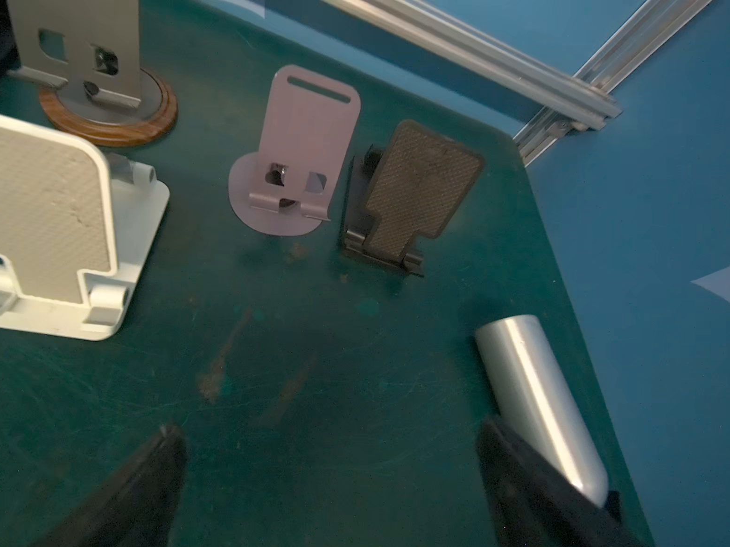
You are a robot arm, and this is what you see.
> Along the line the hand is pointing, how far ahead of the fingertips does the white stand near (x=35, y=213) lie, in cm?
6.7 centimetres
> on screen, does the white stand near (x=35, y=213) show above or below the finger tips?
Above
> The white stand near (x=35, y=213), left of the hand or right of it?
Left
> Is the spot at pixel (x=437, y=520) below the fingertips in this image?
Yes
